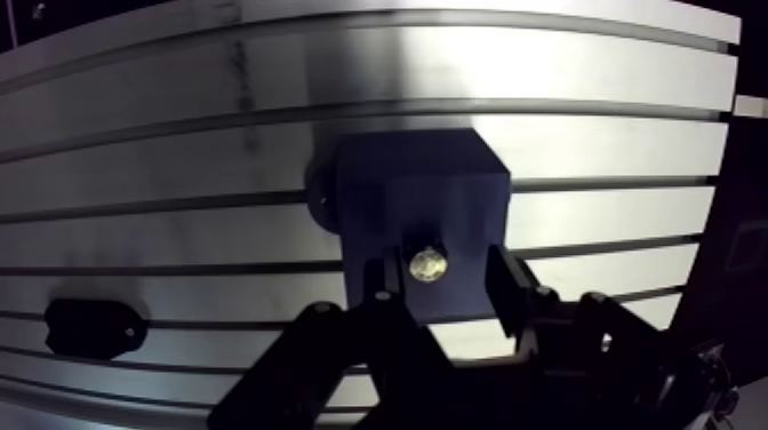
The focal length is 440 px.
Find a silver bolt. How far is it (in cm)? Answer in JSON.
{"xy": [428, 268], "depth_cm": 18.6}
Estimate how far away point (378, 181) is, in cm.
17.7
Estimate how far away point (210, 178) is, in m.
0.252
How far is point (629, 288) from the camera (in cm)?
29.7
